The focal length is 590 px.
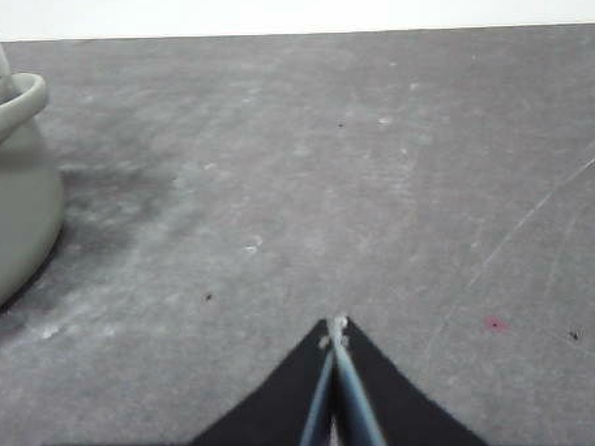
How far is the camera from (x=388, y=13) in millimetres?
749

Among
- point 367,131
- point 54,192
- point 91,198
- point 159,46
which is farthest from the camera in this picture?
point 159,46

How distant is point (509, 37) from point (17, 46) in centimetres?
68.4

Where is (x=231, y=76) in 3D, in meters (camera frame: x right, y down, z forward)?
(-0.074, -0.167, 0.672)

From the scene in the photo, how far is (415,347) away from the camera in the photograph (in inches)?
11.44

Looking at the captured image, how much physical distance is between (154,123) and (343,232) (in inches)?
10.95

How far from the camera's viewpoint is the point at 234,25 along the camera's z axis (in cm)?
81.1

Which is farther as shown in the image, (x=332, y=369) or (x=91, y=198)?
(x=91, y=198)

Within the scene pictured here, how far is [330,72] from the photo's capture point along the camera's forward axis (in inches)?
25.59

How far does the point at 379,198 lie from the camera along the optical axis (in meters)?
0.413

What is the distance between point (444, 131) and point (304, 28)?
1.200ft

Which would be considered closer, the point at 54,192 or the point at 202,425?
the point at 202,425

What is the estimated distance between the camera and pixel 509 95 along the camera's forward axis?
539mm

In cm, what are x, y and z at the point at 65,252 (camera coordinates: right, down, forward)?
(-15.3, 1.9, 40.2)

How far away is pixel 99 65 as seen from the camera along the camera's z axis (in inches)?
29.67

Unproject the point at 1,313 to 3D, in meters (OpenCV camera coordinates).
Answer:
(-0.170, 0.053, 0.354)

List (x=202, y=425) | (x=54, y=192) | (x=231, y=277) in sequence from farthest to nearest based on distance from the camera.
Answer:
(x=54, y=192)
(x=231, y=277)
(x=202, y=425)

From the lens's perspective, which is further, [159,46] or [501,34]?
[159,46]

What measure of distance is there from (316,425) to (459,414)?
18.0 centimetres

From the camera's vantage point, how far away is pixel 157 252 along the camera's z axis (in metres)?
0.390

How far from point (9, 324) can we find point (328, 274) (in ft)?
0.597

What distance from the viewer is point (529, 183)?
1.333 feet

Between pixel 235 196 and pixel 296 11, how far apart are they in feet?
1.402
